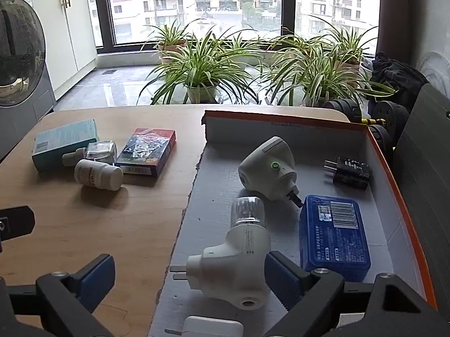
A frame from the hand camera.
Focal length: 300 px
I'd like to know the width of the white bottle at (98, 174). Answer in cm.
3.0 cm.
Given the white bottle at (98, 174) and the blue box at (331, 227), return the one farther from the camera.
The white bottle.
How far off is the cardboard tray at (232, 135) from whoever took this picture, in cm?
40.2 cm.
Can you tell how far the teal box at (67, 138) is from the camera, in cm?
40.5 cm.
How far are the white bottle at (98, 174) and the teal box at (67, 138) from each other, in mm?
110 mm.
